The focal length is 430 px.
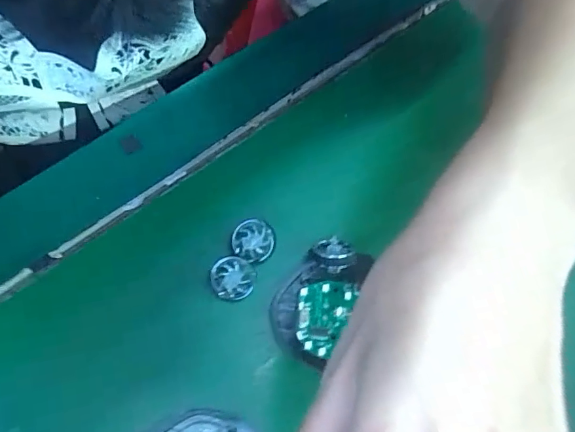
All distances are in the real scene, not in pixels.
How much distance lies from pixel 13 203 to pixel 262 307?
17.4 centimetres

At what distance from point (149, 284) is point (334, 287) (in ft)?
0.38

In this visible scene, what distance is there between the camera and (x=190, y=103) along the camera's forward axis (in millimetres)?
298

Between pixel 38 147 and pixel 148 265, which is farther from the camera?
pixel 38 147

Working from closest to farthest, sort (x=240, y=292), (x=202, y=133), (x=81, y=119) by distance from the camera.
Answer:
(x=240, y=292)
(x=202, y=133)
(x=81, y=119)

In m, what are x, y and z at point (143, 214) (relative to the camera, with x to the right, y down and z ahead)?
(-0.093, -0.001, 0.274)

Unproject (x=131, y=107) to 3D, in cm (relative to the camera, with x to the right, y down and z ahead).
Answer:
(-12.2, -8.5, 33.6)

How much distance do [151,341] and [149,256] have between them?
0.05 metres

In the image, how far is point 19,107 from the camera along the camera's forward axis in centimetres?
24.9

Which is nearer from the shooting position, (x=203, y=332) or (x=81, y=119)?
(x=203, y=332)

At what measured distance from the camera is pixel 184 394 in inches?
9.89

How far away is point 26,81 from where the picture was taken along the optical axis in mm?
240

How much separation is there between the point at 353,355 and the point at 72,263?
0.20 metres

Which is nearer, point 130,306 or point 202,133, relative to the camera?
point 130,306

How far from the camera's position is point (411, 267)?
0.13m

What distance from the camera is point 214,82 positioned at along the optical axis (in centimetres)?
31.1

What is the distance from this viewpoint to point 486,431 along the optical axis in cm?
11.5

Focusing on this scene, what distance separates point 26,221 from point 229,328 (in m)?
0.15

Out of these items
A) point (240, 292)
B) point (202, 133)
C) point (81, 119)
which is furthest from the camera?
point (81, 119)

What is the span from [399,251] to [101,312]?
20.0 cm

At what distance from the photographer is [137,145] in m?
0.28

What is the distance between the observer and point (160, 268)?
0.27 m

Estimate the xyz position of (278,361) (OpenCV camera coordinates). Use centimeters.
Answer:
(-0.6, 8.5, 24.8)
